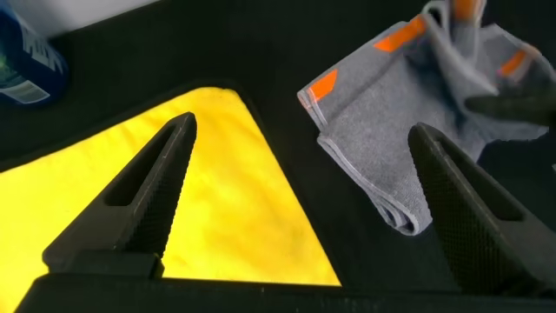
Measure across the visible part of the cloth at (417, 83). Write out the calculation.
Real span ≈ 18.9 cm
Edges: (380, 36), (477, 158)
Span in pixels = √((477 − 380)² + (158 − 36)²) = 156 px
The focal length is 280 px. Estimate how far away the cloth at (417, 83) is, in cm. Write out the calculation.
Distance = focal length × real span ÷ span in pixels = 280 × 18.9 ÷ 156 = 33.9 cm
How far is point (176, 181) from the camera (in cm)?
10.3
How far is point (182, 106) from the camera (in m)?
0.281
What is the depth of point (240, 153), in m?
0.281
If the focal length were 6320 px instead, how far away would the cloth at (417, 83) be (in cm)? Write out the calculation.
Distance = focal length × real span ÷ span in pixels = 6320 × 18.9 ÷ 156 = 765.7 cm
